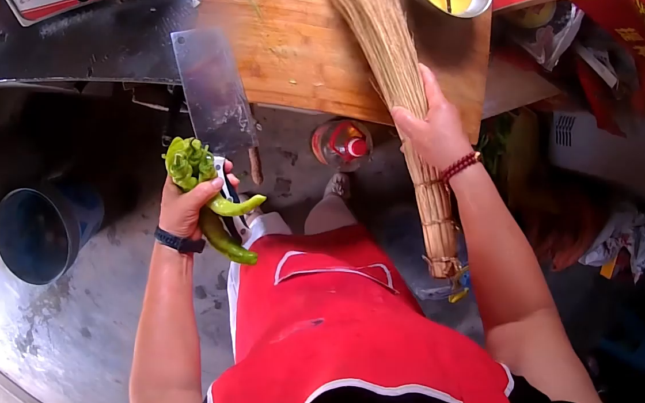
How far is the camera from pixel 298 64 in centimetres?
48.7

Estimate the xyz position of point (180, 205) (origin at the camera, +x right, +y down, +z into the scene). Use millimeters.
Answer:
(-175, 3, 411)

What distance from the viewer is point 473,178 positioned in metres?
0.373

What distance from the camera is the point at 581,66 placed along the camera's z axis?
728 millimetres

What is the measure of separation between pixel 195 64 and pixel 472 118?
0.443 m

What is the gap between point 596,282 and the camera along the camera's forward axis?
1695 millimetres

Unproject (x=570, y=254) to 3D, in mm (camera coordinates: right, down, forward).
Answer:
(1261, 243, 1452)

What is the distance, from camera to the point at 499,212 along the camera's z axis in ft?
1.181

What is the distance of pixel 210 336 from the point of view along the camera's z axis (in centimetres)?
135.4

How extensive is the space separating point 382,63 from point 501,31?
18.43 inches

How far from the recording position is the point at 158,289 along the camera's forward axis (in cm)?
38.9

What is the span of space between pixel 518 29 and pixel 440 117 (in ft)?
1.620

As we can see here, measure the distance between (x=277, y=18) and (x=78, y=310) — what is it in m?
1.380

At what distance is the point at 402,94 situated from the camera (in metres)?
0.430

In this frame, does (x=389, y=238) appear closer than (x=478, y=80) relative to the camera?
No

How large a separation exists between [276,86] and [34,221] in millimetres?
1084

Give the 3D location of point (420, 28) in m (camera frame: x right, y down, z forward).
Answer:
(0.158, -0.282, 0.506)

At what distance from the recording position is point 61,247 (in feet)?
3.263

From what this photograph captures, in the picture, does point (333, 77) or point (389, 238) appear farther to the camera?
point (389, 238)

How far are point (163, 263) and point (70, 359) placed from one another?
1.412 metres
